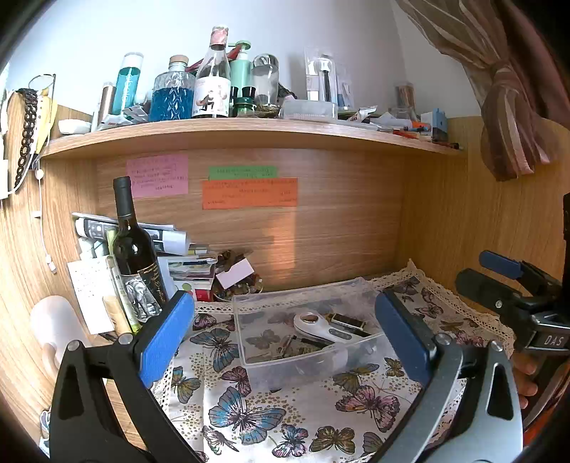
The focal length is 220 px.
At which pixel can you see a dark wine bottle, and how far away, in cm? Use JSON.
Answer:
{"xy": [134, 249], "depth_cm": 24.8}

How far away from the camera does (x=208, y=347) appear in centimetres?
30.5

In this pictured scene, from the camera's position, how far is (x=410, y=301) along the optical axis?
419mm

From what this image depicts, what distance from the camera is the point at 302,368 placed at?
237 millimetres

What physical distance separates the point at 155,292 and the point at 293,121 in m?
0.300

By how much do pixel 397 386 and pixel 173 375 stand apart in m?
0.330

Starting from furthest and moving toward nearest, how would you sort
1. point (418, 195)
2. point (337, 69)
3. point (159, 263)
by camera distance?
1. point (418, 195)
2. point (337, 69)
3. point (159, 263)

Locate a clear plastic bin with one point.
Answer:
(271,370)

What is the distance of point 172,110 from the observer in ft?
0.728

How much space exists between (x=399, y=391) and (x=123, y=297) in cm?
45.6

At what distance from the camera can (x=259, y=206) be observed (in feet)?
1.533

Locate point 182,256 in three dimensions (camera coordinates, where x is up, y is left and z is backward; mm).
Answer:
(-49, 187, -364)

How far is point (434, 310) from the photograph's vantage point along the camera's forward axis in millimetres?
387

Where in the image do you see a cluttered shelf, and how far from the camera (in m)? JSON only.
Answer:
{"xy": [249, 132], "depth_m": 0.242}

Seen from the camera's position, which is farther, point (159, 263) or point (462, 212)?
point (462, 212)

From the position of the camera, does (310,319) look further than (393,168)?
No

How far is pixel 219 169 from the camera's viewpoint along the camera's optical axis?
42.3 cm

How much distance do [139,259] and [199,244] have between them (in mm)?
197

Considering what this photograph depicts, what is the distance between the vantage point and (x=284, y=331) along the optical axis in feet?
1.200

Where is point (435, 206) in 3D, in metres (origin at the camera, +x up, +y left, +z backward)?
(0.056, -0.359, -0.432)
